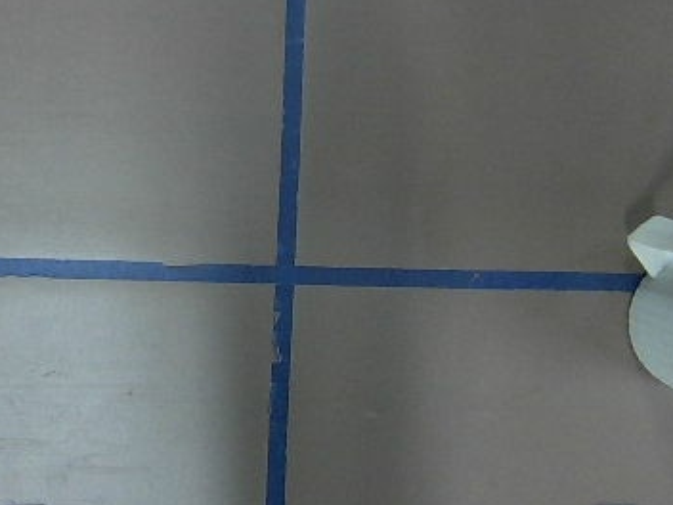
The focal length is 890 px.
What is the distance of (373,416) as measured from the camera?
0.48 m

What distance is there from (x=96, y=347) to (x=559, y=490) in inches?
10.19

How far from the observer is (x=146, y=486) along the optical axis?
0.46 metres

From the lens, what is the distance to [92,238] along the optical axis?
44.3cm

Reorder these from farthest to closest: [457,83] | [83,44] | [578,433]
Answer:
[578,433] > [457,83] > [83,44]

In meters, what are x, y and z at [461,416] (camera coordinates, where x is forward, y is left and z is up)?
(0.485, -0.066, -0.086)

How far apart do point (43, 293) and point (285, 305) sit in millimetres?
125

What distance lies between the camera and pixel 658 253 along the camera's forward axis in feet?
1.48

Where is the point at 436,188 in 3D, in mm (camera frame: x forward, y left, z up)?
(468, -52, 34)

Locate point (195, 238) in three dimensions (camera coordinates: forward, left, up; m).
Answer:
(0.451, 0.072, 0.007)

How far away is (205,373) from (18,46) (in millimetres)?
192

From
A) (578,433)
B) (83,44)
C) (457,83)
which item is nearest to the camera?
(83,44)

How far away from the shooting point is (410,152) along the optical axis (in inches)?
18.24

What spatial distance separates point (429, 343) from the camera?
477 millimetres

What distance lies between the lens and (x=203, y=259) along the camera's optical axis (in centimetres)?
45.3

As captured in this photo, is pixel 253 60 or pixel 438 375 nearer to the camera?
pixel 253 60

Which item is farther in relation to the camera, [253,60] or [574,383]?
[574,383]

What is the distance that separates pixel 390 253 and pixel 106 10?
19.1 centimetres

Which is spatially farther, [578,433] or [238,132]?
[578,433]

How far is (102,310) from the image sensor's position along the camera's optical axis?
448 mm

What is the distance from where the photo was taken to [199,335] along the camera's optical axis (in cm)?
45.7

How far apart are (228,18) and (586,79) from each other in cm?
18.8

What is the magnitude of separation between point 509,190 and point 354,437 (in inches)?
6.02
